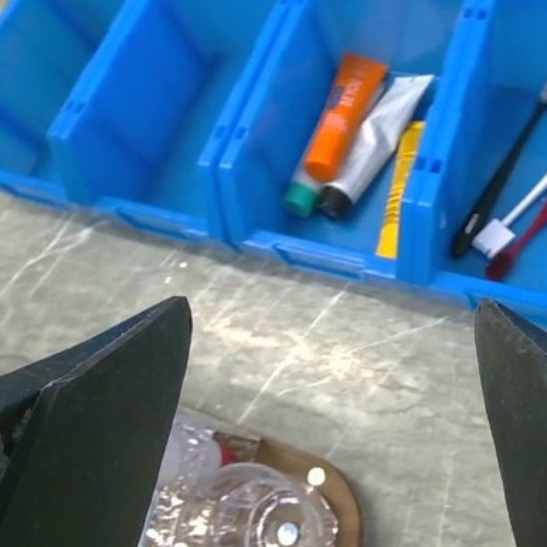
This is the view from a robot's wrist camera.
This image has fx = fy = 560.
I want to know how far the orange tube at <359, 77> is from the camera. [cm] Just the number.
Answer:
52.2
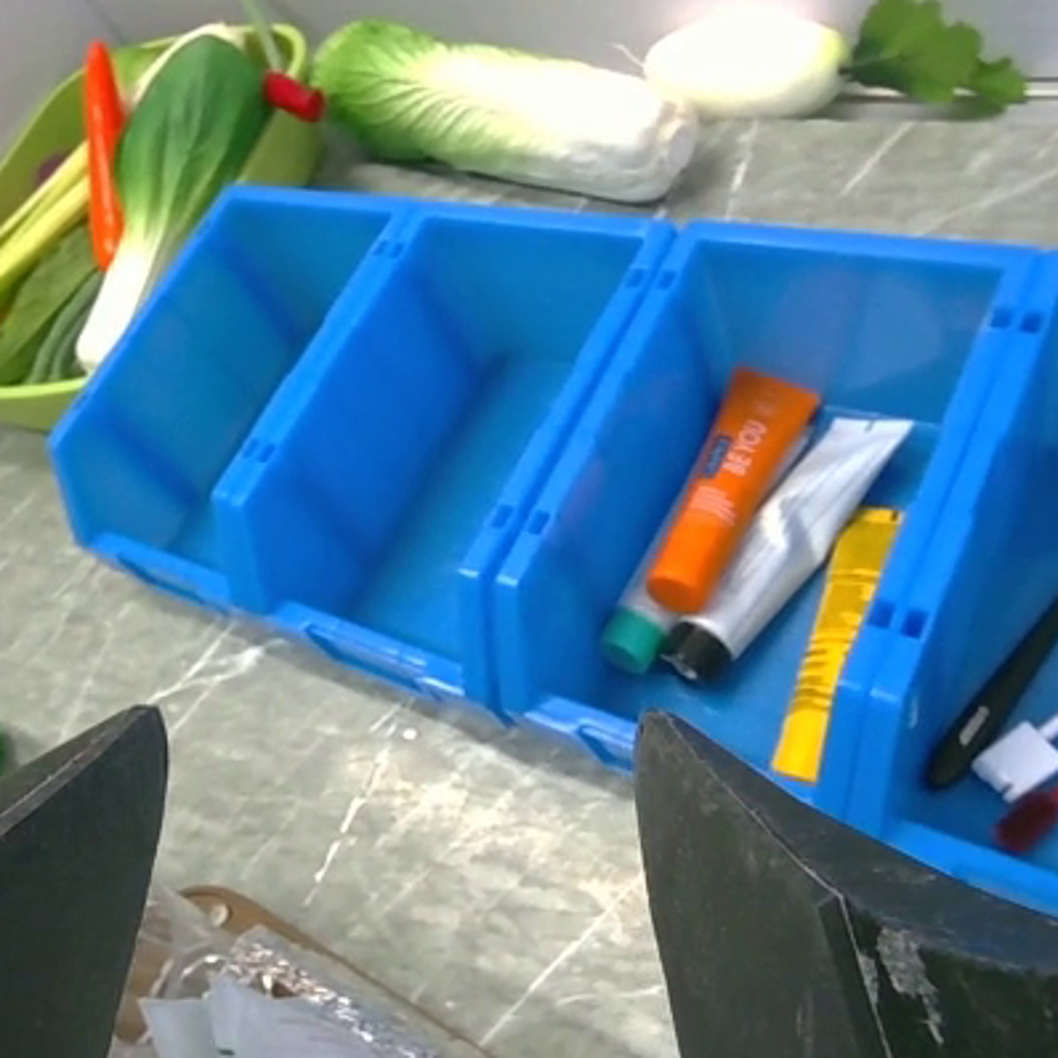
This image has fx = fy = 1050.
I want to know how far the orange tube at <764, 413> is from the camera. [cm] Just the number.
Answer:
52.0
